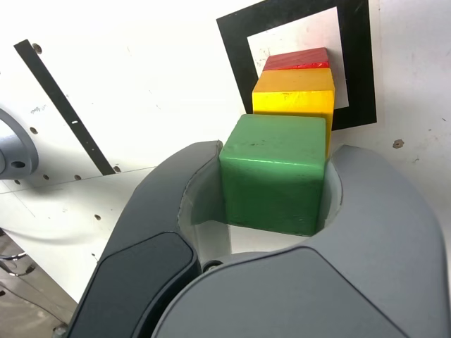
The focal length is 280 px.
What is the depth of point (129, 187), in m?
0.325
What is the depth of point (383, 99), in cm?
20.2
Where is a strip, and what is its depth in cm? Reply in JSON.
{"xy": [63, 105], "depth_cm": 27.8}
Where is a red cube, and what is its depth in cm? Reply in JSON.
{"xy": [296, 60], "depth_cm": 17.7}
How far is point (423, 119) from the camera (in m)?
0.203
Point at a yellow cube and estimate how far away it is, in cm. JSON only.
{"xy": [293, 98], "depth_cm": 13.3}
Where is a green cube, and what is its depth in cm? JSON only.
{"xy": [275, 172], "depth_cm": 10.4}
